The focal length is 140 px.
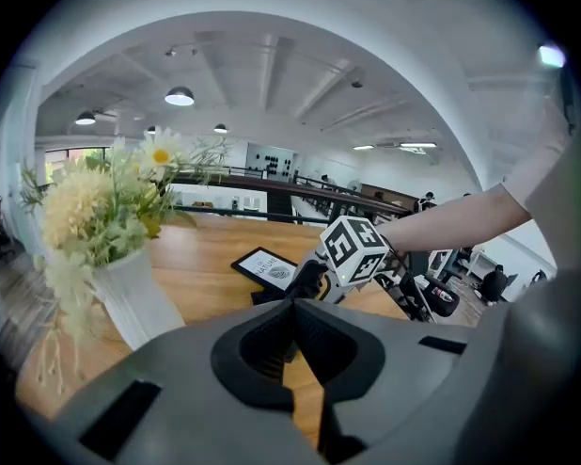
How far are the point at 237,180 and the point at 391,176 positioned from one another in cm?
677.2

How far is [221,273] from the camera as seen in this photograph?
15.92 inches

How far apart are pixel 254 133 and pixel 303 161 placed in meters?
2.657

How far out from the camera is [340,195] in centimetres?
107.9

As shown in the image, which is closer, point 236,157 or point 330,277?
point 330,277

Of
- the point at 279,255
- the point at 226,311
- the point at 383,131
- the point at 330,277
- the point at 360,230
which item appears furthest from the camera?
the point at 383,131

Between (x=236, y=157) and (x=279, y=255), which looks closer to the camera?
(x=279, y=255)

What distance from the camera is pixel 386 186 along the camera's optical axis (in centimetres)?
551.3

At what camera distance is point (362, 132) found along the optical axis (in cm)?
484.0

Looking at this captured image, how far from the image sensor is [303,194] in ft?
3.238

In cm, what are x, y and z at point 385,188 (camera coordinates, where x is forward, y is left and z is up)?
(558.4, -431.1, 196.8)

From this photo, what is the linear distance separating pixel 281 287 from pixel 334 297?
193 mm

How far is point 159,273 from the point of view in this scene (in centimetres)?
32.7

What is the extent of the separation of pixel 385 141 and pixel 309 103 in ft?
11.036

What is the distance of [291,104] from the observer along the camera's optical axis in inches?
166.10

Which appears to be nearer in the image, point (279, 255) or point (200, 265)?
point (200, 265)

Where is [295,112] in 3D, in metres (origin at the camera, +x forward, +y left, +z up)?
(4.856, -0.236, 4.991)

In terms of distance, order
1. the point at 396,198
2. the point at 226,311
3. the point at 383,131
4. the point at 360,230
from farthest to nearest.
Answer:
the point at 396,198, the point at 383,131, the point at 226,311, the point at 360,230

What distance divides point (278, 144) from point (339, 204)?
636.0cm

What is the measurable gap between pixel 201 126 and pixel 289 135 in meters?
3.885

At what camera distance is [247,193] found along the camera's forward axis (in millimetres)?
6321

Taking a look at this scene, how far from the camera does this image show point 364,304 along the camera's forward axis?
42.7 centimetres

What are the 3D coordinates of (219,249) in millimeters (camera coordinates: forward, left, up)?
(500, 268, -66)
